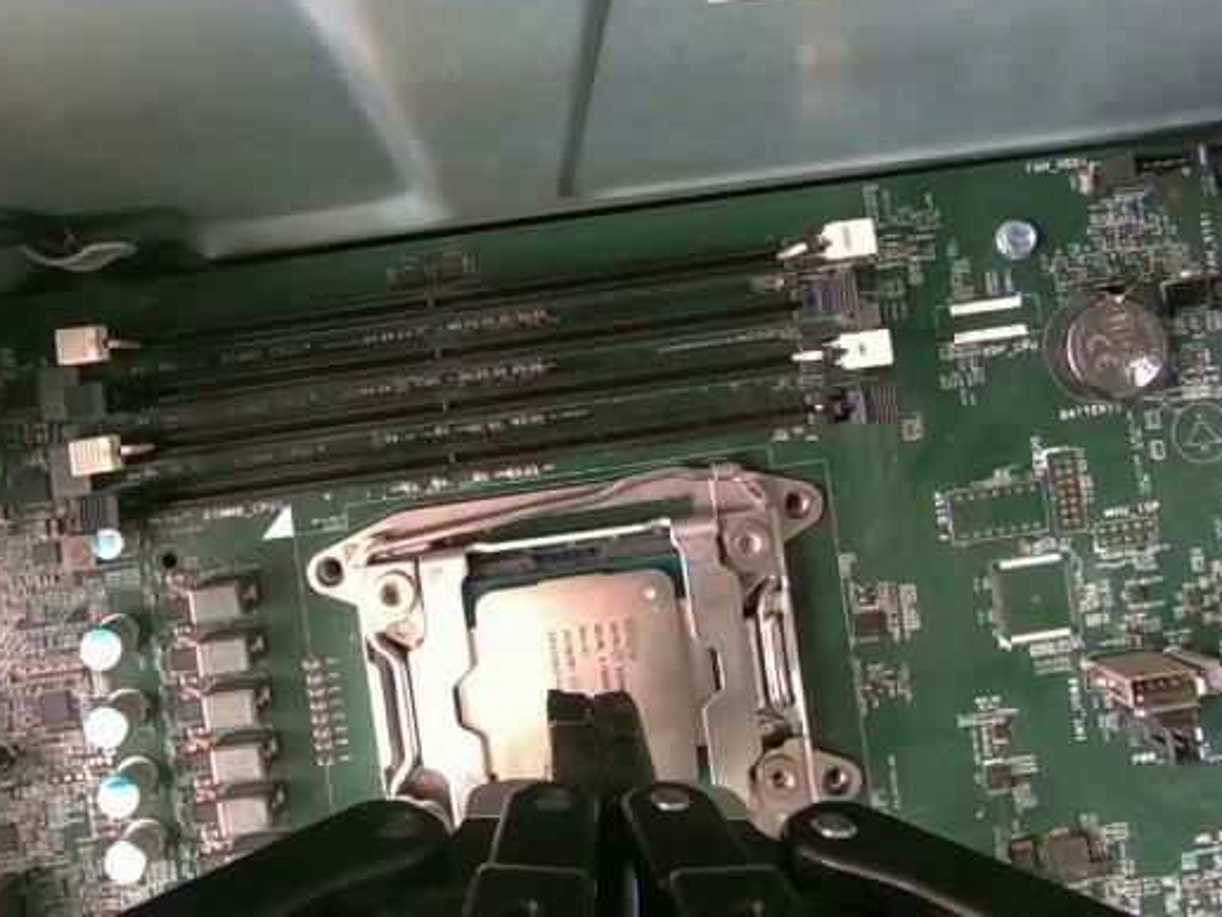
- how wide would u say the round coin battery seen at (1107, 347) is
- roughly 0.9 in
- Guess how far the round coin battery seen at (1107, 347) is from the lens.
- roughly 7.2 in
